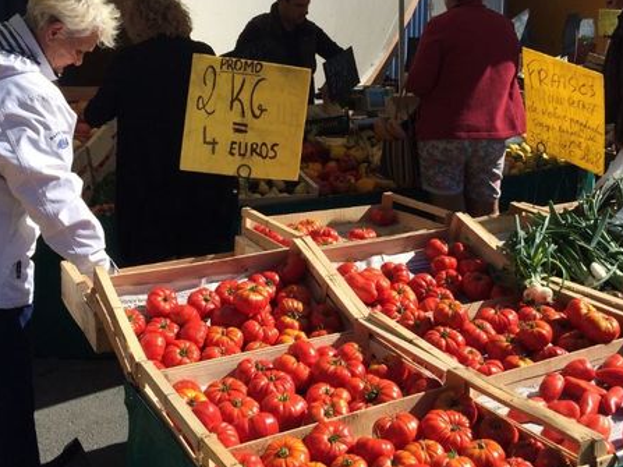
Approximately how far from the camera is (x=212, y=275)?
3.53 meters

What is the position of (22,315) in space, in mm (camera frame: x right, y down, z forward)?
(-973, 278, 3111)

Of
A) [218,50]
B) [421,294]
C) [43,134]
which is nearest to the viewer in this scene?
[43,134]

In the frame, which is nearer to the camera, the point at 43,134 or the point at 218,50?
the point at 43,134

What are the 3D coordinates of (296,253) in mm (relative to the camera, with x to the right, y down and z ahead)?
(-59, 75, 3515)

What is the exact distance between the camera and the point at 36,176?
2.74 m

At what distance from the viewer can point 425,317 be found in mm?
3188

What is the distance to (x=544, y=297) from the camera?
3246 mm

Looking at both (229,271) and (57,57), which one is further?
(229,271)

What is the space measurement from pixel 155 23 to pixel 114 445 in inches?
76.3

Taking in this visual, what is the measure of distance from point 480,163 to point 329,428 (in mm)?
2948

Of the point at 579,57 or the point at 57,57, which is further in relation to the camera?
the point at 579,57

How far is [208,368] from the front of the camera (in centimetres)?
283

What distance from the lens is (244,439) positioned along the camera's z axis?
2453mm

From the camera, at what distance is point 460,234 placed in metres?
3.84

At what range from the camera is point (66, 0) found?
9.30ft

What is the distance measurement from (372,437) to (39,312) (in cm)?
301

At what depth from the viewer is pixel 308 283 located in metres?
3.47

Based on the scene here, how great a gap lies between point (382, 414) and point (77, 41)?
1508 millimetres

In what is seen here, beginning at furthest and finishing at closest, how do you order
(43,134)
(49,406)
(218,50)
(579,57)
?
(579,57)
(218,50)
(49,406)
(43,134)

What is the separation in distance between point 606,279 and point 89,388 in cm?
271

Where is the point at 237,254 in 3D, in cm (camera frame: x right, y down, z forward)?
(-32, 9, 400)

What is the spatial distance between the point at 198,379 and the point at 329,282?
27.0 inches
